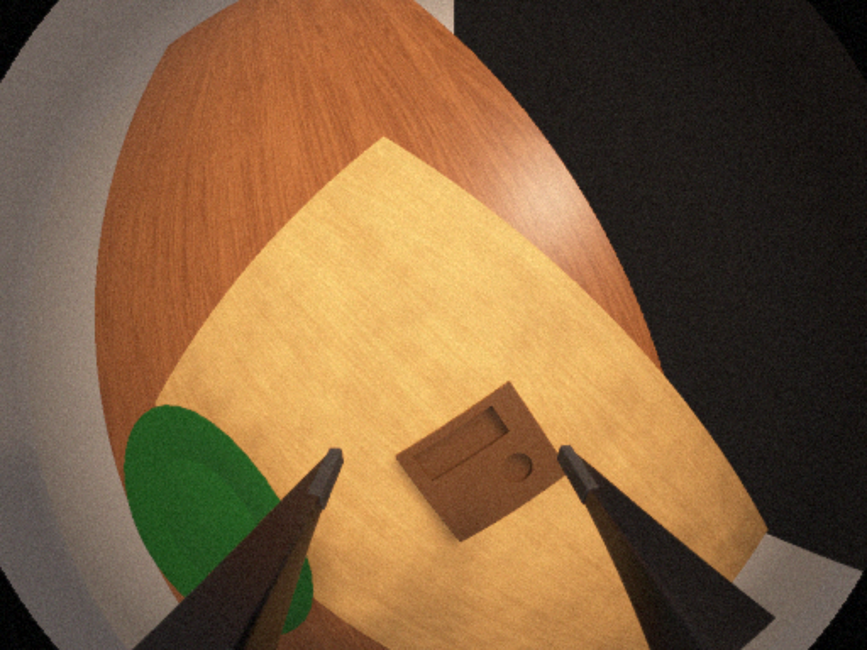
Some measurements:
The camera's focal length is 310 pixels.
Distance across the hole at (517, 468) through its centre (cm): 2.4
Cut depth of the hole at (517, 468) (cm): 0.6
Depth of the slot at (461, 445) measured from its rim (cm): 0.6
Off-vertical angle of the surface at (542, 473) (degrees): 90
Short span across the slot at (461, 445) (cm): 2.4
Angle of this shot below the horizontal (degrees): 81
